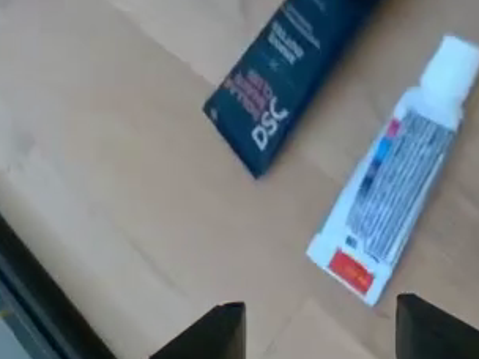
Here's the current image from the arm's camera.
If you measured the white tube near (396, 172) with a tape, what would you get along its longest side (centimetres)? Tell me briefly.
The real-world length of the white tube near (396, 172) comes to approximately 10.2 cm.
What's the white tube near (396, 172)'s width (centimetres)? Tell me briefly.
The breadth of the white tube near (396, 172) is about 2.6 cm.
